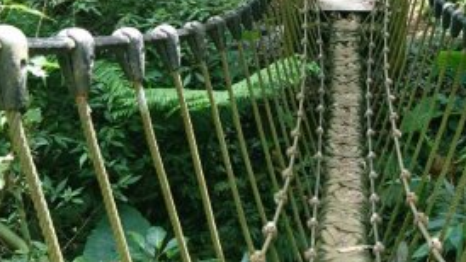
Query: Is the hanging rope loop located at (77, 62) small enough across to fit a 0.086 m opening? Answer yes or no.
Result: yes
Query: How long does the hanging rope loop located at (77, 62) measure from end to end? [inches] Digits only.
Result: 4.3
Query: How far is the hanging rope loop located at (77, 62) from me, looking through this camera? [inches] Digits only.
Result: 62.3
